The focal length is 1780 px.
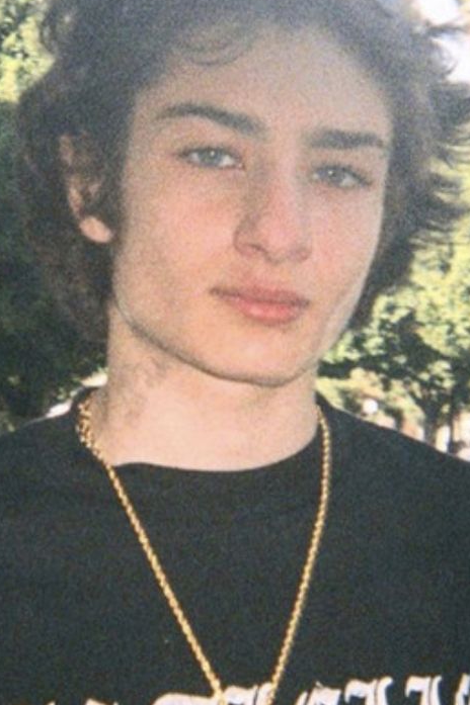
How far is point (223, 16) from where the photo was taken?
169cm

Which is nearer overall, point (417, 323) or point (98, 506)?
point (98, 506)

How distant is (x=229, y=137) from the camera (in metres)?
1.63

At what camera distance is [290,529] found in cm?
166

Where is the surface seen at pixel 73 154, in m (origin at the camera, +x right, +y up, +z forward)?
(-0.17, 0.21, 1.86)

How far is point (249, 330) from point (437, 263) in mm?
708

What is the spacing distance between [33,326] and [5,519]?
72.4ft

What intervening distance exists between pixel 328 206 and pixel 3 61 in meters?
22.2

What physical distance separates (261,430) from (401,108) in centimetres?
36

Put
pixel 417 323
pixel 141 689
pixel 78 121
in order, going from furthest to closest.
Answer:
pixel 417 323 > pixel 78 121 > pixel 141 689

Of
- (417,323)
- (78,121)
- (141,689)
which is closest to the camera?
(141,689)

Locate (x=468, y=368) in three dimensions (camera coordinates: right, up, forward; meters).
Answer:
(4.14, -0.29, 31.64)

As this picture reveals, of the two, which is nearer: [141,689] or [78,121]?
[141,689]

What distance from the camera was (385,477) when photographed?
5.70 feet

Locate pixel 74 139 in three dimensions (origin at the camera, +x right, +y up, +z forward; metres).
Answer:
(-0.17, 0.22, 1.86)

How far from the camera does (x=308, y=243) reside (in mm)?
1621

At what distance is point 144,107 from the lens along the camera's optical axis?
1.71m

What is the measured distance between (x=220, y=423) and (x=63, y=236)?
0.42 meters

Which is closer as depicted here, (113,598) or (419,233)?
(113,598)

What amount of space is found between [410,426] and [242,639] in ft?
123

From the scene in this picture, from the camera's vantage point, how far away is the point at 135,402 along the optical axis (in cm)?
170

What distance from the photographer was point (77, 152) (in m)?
1.84

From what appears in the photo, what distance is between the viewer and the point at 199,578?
162 centimetres
